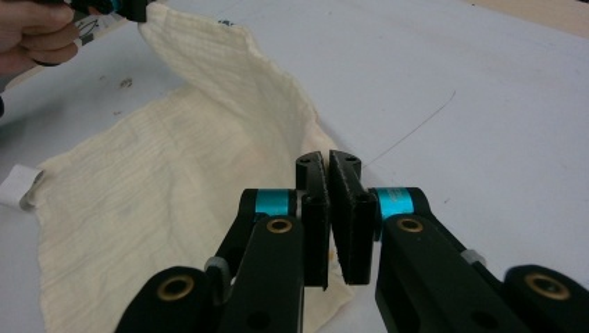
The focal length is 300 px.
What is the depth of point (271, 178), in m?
0.233
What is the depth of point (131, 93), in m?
0.356
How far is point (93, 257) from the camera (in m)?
0.231
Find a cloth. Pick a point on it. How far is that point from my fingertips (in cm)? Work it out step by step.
Where the fingertips would meet: at (318, 183), depth ≈ 11.2 cm
Cloth: at (138, 193), depth ≈ 25.8 cm
Ahead = object depth − fingertip depth = 25.8 − 11.2 = 14.6 cm
Right of the fingertips ≈ -14.3 cm
Down from the fingertips ≈ 1.7 cm
Total distance = √(ahead² + right² + down²) = √(14.6² + (-14.3)² + 1.7²) = 20.5 cm
